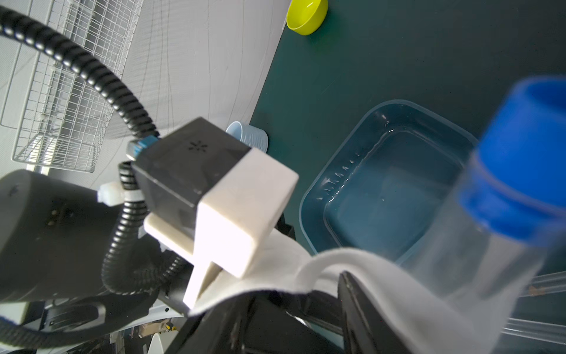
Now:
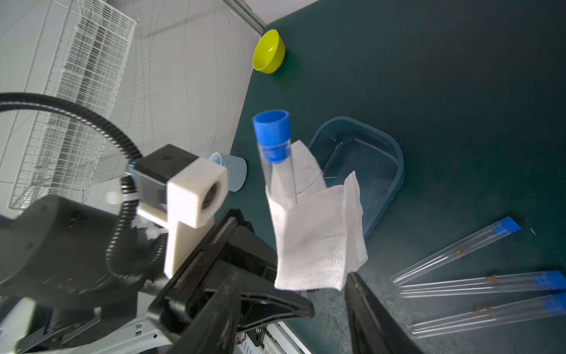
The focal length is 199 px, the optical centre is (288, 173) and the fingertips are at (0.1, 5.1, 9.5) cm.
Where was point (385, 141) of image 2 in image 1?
[457, 137]
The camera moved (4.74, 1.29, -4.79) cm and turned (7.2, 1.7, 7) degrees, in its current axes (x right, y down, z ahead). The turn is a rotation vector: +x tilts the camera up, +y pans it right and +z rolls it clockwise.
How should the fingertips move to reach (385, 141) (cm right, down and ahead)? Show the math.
Same point in image 1: (457, 137)
Lens distortion: small
With the camera's turn undone = (457, 137) rotated by (-7.2, -1.7, -7) degrees = (440, 144)
Shift in x = 440 - 385 = 55 px
Pixels from centre = 440 - 288 = 152 px
Depth = (focal length * move right - pixels from centre * move ahead) / shift = (199 * 4.74 - 152 * (-4.79)) / 55 = (943.26 - (-728.08)) / 55 = 1671.34 / 55 = 30.4 cm
Right of the camera ≈ 14.8 cm
Down from the camera ≈ -4.6 cm
Offset = (right, down, depth) - fingertips = (14.8, -4.6, 30.4) - (0.1, 5.1, 9.5) = (14.7, -9.7, 20.9) cm
Between the fingers? no
